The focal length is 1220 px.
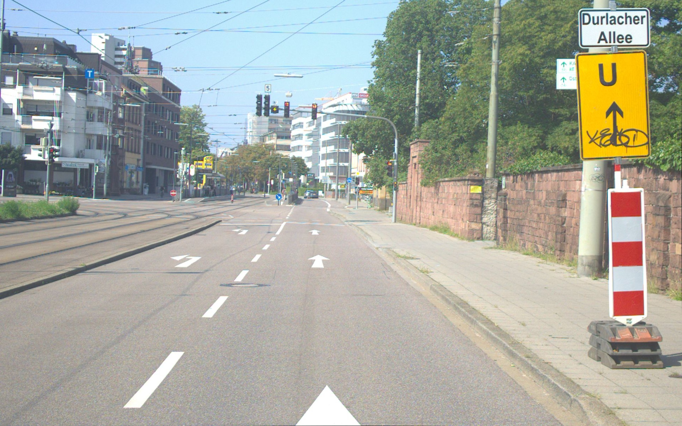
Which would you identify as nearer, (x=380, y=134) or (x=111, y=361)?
(x=111, y=361)

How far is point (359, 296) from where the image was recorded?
17.6m

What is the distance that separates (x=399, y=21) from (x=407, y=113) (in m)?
8.22

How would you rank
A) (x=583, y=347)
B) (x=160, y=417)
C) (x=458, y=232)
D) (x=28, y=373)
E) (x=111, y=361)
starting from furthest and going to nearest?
(x=458, y=232), (x=583, y=347), (x=111, y=361), (x=28, y=373), (x=160, y=417)

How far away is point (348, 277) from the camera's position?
21648mm

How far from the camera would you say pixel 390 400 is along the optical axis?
8.76m

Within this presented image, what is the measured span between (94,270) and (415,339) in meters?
11.9

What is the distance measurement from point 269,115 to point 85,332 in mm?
48571

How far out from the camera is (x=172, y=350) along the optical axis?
11.5 m

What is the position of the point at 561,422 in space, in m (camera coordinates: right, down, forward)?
(1.46, 1.40, 8.00)

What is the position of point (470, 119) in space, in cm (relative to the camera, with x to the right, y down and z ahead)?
(654, -444, 6059)

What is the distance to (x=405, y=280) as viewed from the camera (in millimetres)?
20844

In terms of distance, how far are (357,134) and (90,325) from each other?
61.9 m

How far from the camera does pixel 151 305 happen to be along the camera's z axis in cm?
1595

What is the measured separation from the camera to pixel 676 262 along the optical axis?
1712 cm

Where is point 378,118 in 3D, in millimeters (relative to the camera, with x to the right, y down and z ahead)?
(2021, -4528, 61476)

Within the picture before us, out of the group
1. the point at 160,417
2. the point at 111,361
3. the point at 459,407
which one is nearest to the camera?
the point at 160,417

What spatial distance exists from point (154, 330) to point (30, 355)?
2.22 m

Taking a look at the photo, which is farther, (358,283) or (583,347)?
(358,283)

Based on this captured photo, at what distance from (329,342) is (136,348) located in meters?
1.90

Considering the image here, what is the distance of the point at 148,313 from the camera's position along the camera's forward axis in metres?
14.9

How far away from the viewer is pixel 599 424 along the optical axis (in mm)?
7734
